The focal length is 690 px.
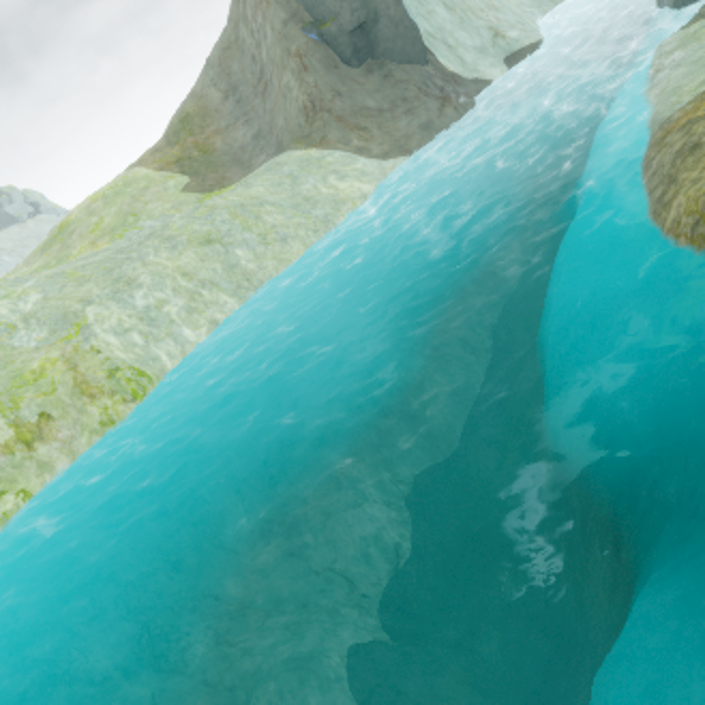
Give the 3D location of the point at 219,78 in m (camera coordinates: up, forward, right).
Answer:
(19.26, 46.40, -9.35)

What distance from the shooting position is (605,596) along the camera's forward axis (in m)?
15.3

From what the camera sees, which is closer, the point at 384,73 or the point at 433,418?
the point at 433,418

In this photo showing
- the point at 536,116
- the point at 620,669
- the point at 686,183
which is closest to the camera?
the point at 620,669

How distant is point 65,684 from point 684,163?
18883 millimetres

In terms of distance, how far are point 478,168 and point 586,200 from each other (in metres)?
15.5

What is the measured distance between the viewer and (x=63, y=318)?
27366 mm

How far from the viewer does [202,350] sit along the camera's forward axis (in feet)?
86.8

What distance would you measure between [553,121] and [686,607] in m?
34.4

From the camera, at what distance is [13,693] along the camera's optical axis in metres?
17.1

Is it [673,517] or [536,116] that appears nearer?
[673,517]

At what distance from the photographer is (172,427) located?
23770 mm

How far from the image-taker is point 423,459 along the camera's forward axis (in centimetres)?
2351

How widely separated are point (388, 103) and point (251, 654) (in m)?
30.5

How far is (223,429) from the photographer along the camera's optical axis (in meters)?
23.6

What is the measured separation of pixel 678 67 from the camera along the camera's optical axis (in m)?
22.6

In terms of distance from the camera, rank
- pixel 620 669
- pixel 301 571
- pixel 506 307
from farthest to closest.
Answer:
pixel 506 307, pixel 301 571, pixel 620 669

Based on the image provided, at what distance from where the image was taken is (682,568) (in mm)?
10551

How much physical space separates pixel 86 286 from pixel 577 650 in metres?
22.7

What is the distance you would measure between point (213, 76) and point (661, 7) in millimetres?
28556

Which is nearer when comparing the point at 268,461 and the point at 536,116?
the point at 268,461

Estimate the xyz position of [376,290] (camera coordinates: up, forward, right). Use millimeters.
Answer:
(2627, 27946, 912)

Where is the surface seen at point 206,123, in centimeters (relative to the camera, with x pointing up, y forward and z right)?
(1568, 4533, -997)
